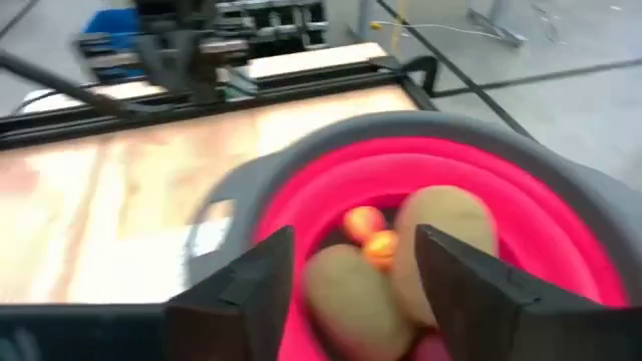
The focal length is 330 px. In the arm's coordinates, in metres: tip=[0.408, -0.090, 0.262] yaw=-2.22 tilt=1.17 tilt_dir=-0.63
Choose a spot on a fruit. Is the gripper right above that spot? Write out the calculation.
Fruit: pixel (364, 324)
Where the gripper would land: (349, 333)
Offset right in the image ≈ 0.008 m
Offset up in the image ≈ 0.003 m
Image right, in the arm's axes = (cos(yaw), sin(yaw)) = (cos(-2.22), sin(-2.22)) = (-0.605, -0.797)
Image up, in the arm's axes = (-sin(yaw), cos(yaw)) = (0.797, -0.605)
Move = offset right * image right + offset up * image up = 0.008 * (-0.605, -0.797) + 0.003 * (0.797, -0.605) = (-0.002, -0.008) m
Goal = tip + move = (0.408, -0.090) + (-0.002, -0.008) = (0.406, -0.098) m
Distance to move = sqrt((-0.002)^2 + (-0.008)^2) = 0.008 m
Lined up (within 0.02 m)? 0.008 < 0.02, so yes
